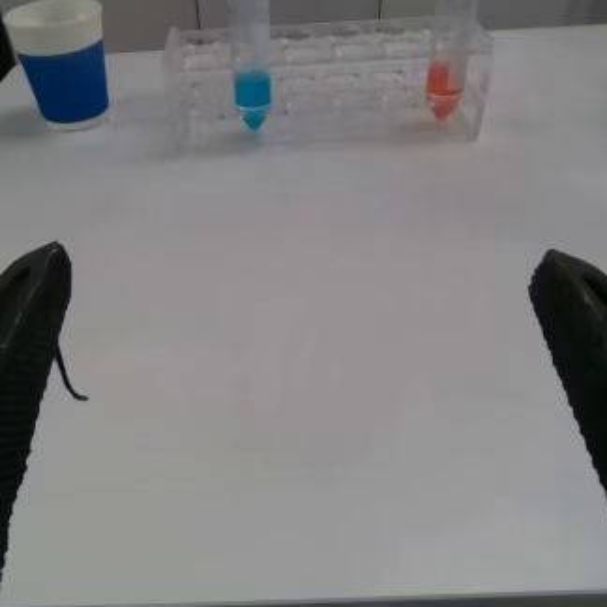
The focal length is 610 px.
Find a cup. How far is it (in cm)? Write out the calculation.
Location: (53, 27)
Endpoints: (22, 67), (104, 61)
Span in the image = sqrt((104 - 22)^2 + (67 - 61)^2) = 82 px
Actual span: about 6.5 cm
Depth = focal length * actual span / span in the image = 610 * 6.5 / 82 = 48.4 cm
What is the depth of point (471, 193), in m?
0.410
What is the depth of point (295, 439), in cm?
26.6
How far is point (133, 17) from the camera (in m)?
1.267
